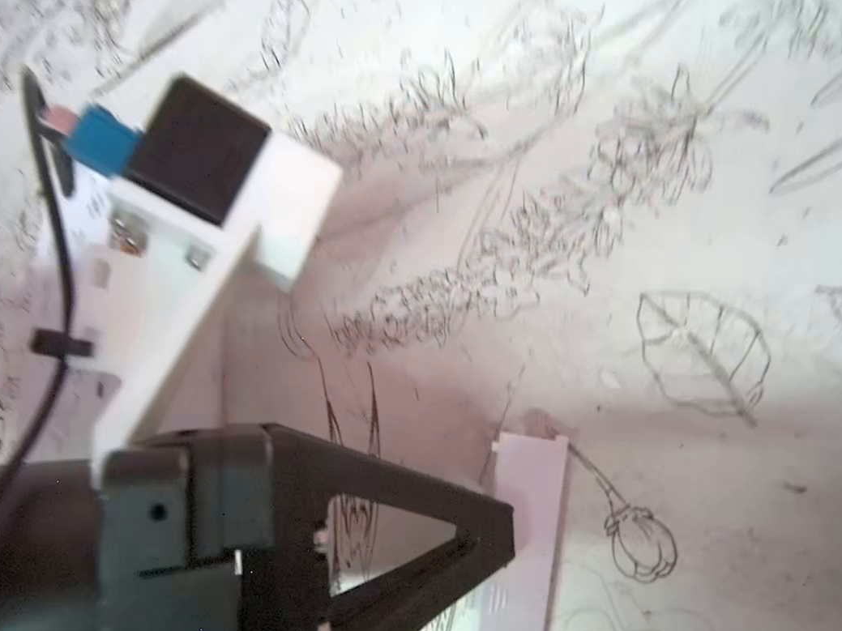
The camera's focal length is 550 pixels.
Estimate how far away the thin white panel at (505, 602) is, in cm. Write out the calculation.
Physical size ≈ 2.5 cm
Opposite edges: (479, 600), (552, 607)
Size in the image = sqrt((552 - 479)^2 + (607 - 600)^2) = 73 px
Distance = focal length * physical size / size in the image = 550 * 2.5 / 73 = 18.8 cm
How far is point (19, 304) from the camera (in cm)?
33.7
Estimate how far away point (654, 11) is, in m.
0.201
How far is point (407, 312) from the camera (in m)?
0.222
